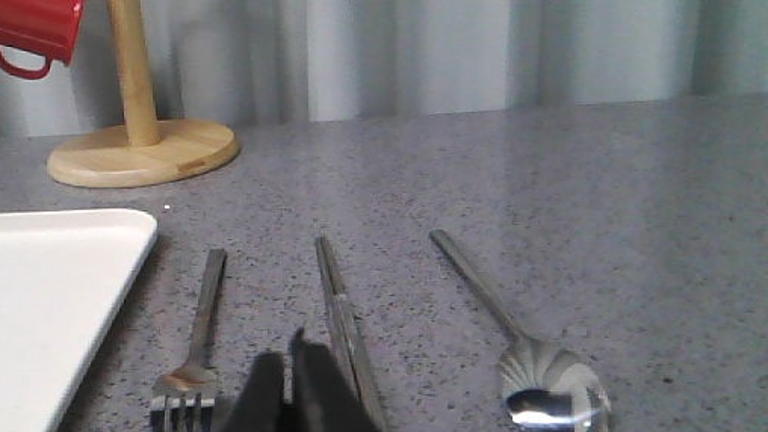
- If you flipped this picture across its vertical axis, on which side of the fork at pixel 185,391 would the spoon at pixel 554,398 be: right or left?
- left
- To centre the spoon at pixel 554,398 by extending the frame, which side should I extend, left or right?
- right
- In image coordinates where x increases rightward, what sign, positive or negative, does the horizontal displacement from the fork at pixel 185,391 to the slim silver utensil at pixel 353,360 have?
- positive
